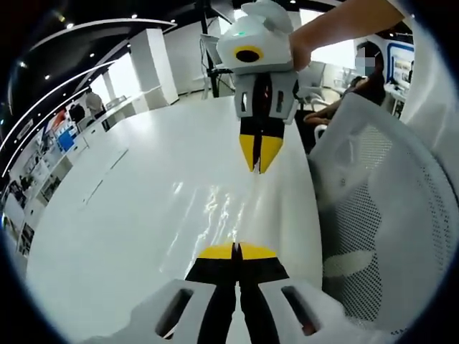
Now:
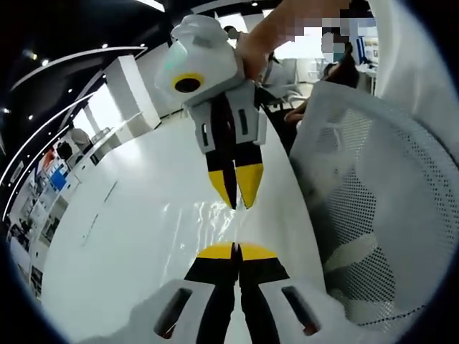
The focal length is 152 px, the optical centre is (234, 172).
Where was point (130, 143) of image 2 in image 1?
[145, 115]
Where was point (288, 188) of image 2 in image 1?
[301, 188]
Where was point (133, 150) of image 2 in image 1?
[147, 122]
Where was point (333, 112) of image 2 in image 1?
[358, 125]
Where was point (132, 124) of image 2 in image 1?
[149, 96]
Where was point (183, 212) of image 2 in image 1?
[193, 192]
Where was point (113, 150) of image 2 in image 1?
[126, 119]
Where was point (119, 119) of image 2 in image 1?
[137, 89]
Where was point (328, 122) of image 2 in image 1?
[351, 133]
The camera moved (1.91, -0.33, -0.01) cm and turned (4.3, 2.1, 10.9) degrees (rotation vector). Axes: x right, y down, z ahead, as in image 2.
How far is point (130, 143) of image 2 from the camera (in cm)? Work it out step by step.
In image 1: (145, 115)
Lens distortion: too large to triangulate
Depth ≈ 76.7 cm
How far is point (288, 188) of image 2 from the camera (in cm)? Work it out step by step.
In image 1: (301, 188)
Lens distortion: too large to triangulate
Depth ≈ 24.2 cm
